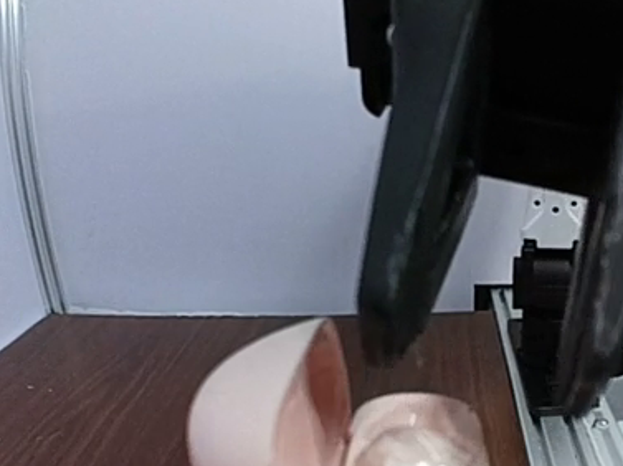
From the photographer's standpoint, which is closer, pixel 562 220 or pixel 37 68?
pixel 562 220

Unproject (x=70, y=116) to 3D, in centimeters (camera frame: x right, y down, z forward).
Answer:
(-38.9, -18.3, 82.4)

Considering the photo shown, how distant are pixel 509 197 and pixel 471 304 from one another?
6.62 inches

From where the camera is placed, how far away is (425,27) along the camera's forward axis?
76 millimetres

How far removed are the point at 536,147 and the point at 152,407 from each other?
1.790 feet

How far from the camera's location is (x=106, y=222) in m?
0.859

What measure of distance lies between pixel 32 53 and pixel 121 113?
20.6 cm

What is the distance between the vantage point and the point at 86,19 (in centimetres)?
77.5

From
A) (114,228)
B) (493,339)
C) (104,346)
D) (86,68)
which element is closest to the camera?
(493,339)

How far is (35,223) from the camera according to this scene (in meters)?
0.872

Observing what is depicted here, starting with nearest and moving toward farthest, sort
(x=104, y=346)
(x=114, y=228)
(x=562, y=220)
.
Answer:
(x=562, y=220)
(x=104, y=346)
(x=114, y=228)

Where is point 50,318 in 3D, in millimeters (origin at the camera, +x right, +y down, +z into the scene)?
(-438, 136, 855)

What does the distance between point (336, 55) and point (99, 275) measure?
1.708 feet

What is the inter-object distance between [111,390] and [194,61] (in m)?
0.452

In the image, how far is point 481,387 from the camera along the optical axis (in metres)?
0.534

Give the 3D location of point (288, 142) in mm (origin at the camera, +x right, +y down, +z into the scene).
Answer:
(-33, -124, 762)

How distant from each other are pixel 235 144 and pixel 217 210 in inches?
4.01

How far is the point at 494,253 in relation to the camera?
29.59 inches

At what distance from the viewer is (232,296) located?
846 millimetres

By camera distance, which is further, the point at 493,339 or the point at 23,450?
the point at 493,339

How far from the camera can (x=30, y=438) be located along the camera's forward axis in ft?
1.709

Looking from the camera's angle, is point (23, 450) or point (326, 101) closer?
point (23, 450)

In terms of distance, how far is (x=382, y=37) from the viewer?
0.133 meters
